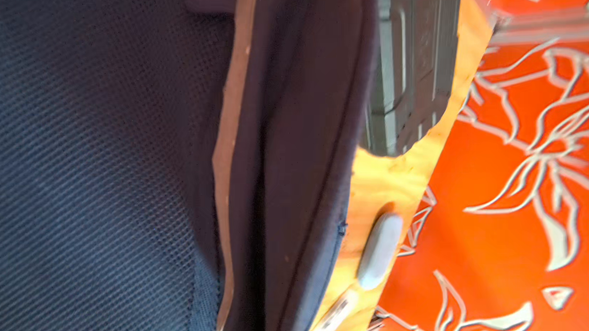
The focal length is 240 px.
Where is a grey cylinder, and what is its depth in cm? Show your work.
Pixel: (380, 249)
Endpoints: (363, 288), (394, 212)
Span in the image = sqrt((394 - 363)**2 + (288 - 212)**2) = 82 px
True span ~ 16.7 cm
Distance from the camera = focal length * true span / span in the image = 240 * 16.7 / 82 = 48.9 cm
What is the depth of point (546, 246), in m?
0.47
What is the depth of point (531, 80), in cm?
48.9
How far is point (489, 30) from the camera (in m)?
0.48
